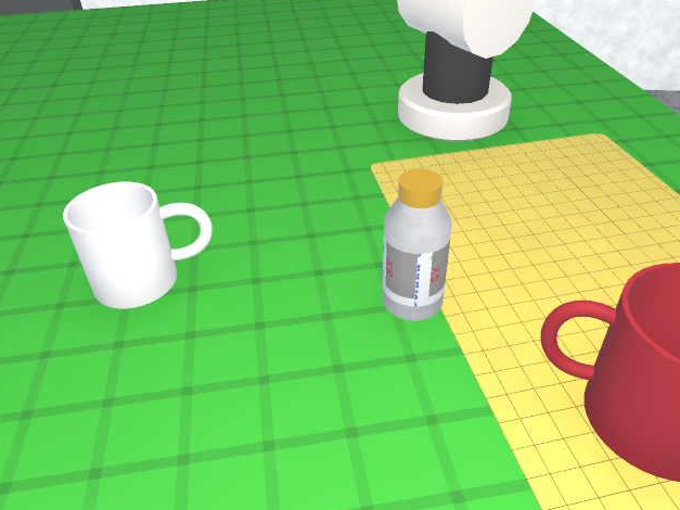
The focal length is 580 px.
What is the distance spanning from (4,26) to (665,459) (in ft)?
3.881

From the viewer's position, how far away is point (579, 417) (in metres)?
0.371

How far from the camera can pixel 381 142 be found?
66.4 centimetres

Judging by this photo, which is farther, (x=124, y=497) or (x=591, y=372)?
(x=591, y=372)

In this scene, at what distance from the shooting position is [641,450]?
334mm

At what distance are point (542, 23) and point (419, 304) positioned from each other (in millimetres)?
744

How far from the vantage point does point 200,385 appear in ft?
1.315

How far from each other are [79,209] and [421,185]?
0.882 feet

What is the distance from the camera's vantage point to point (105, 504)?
1.104 feet

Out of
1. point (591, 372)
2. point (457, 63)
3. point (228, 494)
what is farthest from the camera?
point (457, 63)

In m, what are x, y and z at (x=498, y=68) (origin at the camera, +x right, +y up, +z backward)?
(0.226, 0.266, -0.823)

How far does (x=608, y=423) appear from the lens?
34.7 centimetres

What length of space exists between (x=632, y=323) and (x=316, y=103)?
533 mm

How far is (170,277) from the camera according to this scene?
1.566 ft

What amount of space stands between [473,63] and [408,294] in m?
0.327

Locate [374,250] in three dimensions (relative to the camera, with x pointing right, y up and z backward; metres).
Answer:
(0.031, 0.004, -0.511)

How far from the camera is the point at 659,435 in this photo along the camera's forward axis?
0.320 metres

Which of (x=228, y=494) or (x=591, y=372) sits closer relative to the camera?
(x=228, y=494)

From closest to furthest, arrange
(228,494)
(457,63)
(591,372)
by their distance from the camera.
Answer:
1. (228,494)
2. (591,372)
3. (457,63)

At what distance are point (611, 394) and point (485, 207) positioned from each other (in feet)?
0.826

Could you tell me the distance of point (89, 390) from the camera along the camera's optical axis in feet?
1.315

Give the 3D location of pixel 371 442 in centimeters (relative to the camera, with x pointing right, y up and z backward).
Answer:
(2.0, -11.8, -36.3)

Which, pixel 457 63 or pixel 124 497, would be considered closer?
pixel 124 497
